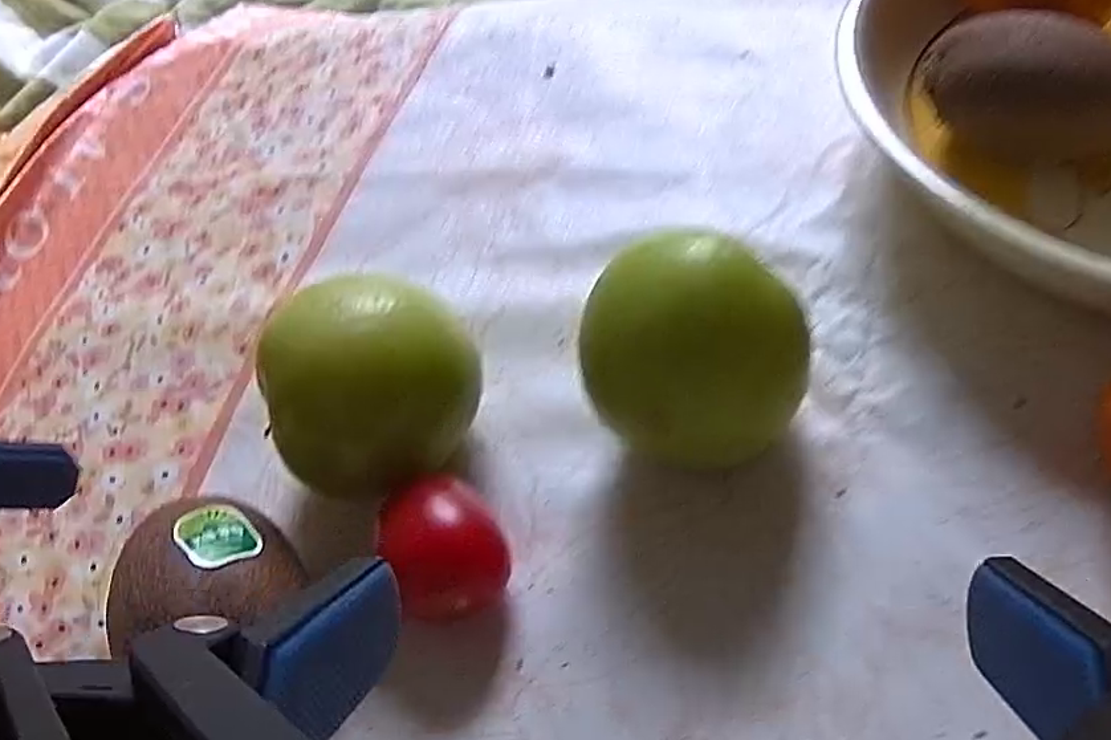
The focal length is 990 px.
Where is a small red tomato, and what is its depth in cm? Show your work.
Location: (436, 535)
Edge pixels: (413, 482), (471, 613)
Size in pixels = √((471 - 413)² + (613 - 482)²) = 143 px
Real size ≈ 3.2 cm
Depth = focal length × real size / size in pixels = 990 × 3.2 / 143 = 22.2 cm
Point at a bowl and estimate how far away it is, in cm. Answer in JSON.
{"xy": [900, 7], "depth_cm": 30.4}
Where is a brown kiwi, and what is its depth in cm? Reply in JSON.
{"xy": [200, 552], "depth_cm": 19.3}
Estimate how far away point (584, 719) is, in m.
0.197
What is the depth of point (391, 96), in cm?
36.2
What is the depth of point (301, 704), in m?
0.098
